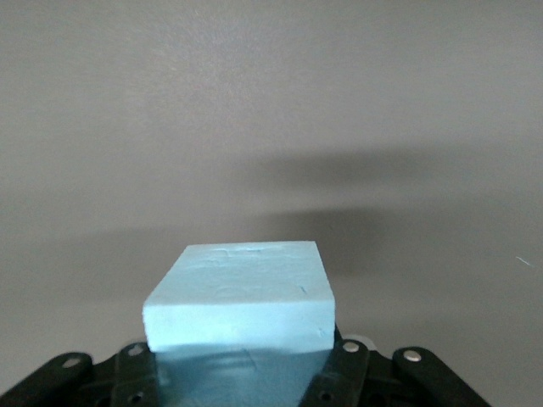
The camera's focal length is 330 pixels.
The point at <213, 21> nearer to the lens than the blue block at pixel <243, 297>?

Nope.

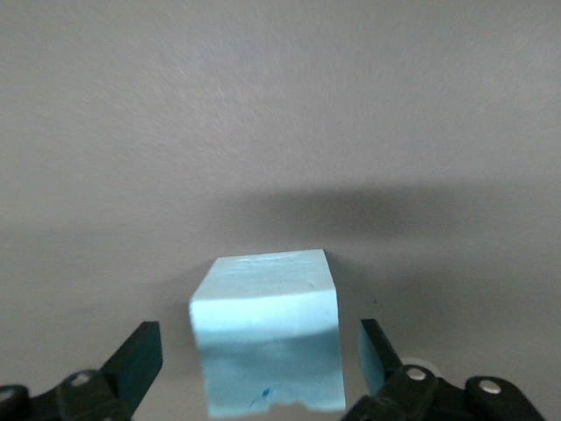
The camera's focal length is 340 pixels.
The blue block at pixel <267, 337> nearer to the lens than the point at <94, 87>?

Yep.

